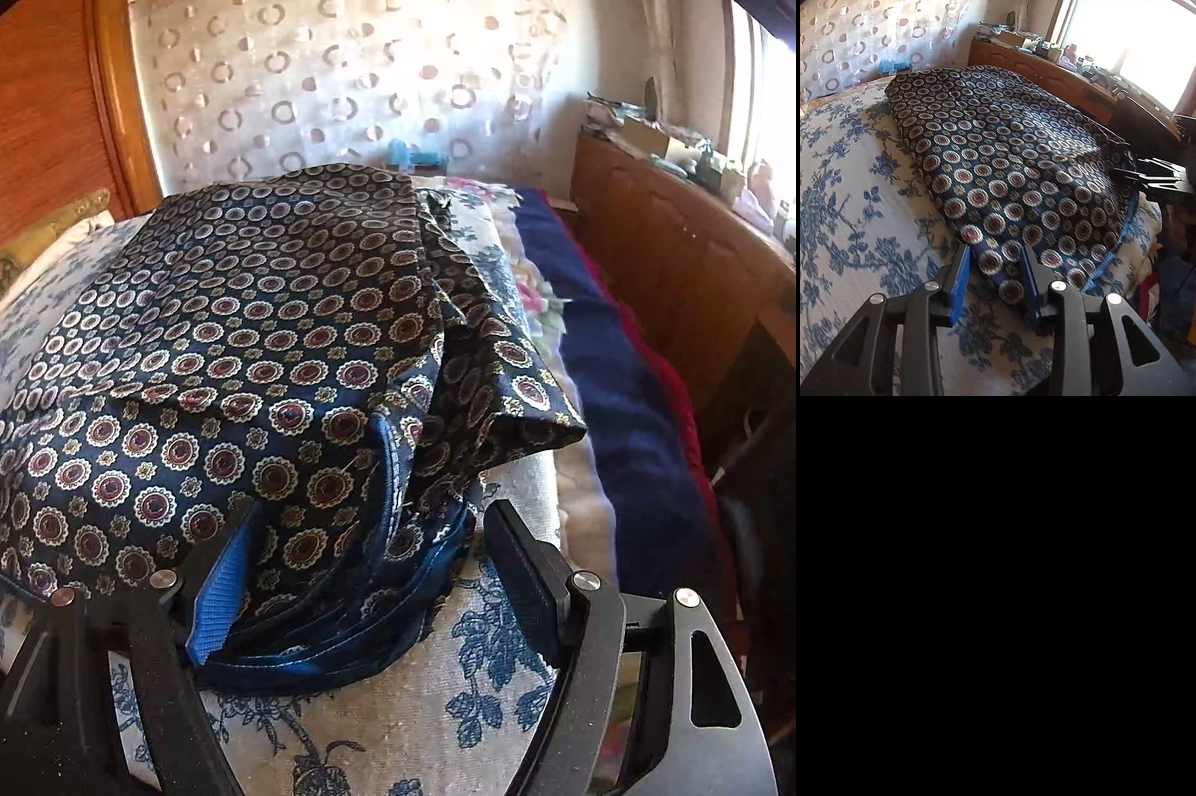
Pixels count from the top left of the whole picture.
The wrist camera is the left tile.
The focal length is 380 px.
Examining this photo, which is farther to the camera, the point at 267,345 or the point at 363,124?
the point at 363,124

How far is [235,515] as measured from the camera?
96mm

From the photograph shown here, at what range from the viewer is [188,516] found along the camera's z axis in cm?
10.6

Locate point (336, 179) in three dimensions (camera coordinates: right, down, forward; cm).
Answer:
(-4.7, -17.4, 25.9)

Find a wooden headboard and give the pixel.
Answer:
[17,134]

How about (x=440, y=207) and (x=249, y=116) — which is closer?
(x=440, y=207)

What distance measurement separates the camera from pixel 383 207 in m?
0.227

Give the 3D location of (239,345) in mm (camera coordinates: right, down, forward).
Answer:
(-73, -25, 160)

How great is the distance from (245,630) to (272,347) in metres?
0.116

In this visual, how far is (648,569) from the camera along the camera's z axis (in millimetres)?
328

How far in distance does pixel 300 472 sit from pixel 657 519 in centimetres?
44.7

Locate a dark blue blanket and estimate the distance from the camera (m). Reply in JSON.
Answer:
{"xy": [616, 392], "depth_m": 0.511}

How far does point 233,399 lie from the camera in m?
0.133

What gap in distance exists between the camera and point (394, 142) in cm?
166.8

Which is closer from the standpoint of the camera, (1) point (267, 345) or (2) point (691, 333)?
(1) point (267, 345)

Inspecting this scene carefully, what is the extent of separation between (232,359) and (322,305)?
52 mm

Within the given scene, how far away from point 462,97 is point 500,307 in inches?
79.15

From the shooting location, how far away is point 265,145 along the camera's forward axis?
5.453ft

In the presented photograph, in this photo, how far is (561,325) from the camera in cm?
62.8
